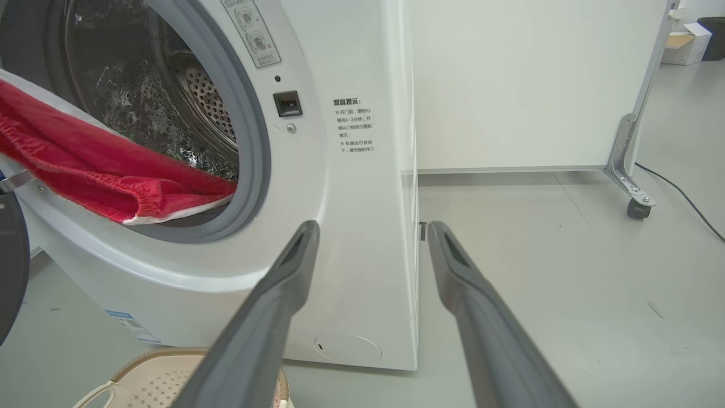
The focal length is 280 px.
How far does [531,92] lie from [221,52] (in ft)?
2.382

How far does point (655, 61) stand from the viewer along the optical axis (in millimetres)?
585

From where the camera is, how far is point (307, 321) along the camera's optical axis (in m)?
0.382

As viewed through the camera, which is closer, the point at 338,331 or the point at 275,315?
the point at 275,315

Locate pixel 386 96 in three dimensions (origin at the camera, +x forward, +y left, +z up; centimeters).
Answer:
(19.7, -1.8, 7.6)

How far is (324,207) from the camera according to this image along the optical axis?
0.263 meters

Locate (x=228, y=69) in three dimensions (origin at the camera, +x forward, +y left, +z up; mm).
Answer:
(217, 104, 105)

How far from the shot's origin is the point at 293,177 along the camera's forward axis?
269 millimetres

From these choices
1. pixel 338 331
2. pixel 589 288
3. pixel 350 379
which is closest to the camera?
pixel 338 331

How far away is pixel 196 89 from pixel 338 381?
639 millimetres

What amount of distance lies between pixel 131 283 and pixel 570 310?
2.409ft

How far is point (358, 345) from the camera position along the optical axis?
1.309 ft

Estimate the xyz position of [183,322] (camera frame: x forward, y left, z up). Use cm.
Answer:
(44.5, 28.8, -19.5)

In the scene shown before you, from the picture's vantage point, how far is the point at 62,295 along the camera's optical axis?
728mm

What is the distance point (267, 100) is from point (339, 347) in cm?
35.4

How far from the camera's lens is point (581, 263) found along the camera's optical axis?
1.903 ft

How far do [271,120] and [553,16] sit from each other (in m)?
0.687

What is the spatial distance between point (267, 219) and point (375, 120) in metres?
0.171

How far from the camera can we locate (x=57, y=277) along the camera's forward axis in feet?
2.566

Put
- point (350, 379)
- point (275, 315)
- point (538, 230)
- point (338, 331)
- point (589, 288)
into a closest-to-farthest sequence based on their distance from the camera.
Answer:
point (275, 315)
point (338, 331)
point (350, 379)
point (589, 288)
point (538, 230)

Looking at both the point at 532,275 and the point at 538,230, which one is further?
the point at 538,230

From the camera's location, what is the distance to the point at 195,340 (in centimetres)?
48.0

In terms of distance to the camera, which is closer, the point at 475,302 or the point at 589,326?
the point at 475,302
